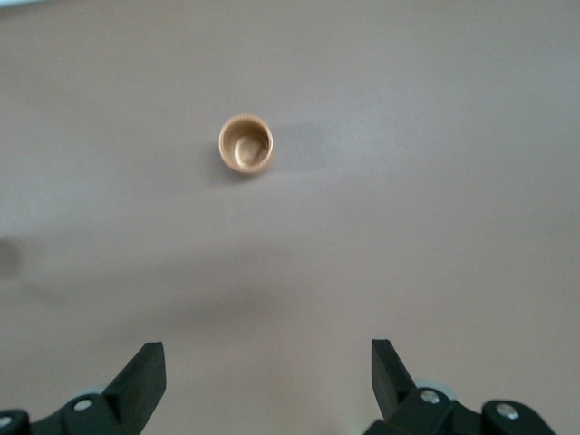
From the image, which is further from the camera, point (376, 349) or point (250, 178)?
point (250, 178)

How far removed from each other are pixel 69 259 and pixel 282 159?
440 millimetres

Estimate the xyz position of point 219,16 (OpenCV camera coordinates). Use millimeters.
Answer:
(-129, -360, 620)

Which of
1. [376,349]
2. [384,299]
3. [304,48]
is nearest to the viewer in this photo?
[376,349]

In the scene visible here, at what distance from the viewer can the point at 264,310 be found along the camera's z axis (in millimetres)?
671

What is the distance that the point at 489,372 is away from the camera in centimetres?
69.6

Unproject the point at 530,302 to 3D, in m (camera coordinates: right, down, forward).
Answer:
(0.469, 0.164, 0.684)

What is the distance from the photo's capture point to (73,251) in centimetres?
64.9

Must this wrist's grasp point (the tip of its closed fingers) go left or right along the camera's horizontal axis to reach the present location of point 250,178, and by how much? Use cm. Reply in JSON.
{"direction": "left", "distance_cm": 6.6}

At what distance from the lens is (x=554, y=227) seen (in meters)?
0.670

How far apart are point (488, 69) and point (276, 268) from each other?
0.538 m

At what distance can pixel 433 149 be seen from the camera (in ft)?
2.136

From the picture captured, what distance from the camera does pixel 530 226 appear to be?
669 mm

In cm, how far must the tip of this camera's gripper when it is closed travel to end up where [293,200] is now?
49.8

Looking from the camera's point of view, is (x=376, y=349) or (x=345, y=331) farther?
(x=345, y=331)

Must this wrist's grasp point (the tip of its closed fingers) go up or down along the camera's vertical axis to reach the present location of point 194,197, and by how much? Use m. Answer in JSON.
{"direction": "up", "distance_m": 0.100}

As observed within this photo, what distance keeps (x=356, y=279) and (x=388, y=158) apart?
236 mm

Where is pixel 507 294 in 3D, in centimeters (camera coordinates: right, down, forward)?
(42.1, 14.9, 68.1)

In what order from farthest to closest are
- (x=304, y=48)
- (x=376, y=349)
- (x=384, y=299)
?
(x=384, y=299) → (x=304, y=48) → (x=376, y=349)

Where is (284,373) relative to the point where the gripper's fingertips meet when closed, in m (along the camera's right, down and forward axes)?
(-0.005, 0.243, 0.520)

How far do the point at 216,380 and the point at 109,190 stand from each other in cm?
41.4

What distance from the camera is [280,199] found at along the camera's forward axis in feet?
2.140

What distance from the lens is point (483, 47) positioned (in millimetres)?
636

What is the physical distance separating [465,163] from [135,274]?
2.145 ft

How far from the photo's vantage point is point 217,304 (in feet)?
2.189

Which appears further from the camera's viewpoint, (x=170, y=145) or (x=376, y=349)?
(x=170, y=145)

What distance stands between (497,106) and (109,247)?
0.771m
